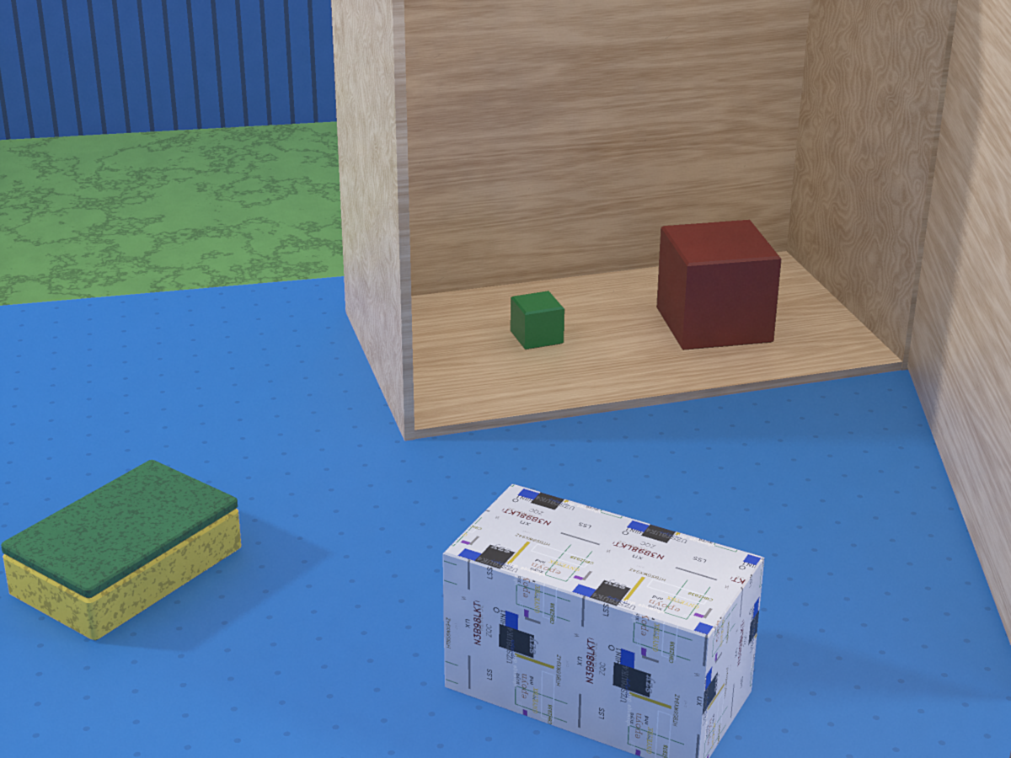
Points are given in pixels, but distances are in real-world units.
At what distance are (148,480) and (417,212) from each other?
11.99 inches

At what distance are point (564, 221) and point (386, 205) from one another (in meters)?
0.226

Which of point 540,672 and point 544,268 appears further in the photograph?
point 544,268

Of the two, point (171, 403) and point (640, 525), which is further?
point (171, 403)

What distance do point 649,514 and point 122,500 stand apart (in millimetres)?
278

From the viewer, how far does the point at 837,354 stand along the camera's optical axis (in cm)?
104.3

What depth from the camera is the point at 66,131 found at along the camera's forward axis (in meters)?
3.729

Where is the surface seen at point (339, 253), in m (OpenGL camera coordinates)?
(-0.319, 0.240, -3.185)

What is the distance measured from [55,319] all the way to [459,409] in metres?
0.298

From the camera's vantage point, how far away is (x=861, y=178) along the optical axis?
105.7 cm

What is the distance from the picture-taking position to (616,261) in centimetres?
114.6

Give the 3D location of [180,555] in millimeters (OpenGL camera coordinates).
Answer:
(-161, -88, -825)

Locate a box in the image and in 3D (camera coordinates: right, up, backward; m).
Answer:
(601, 624), at (0.041, -0.104, -0.703)

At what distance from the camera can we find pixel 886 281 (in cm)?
104.3

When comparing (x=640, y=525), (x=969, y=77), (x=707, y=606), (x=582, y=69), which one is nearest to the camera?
(x=707, y=606)

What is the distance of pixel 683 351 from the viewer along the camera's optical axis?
1.046 m

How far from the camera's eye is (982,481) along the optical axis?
85.0 centimetres

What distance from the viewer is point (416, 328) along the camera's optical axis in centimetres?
107.2
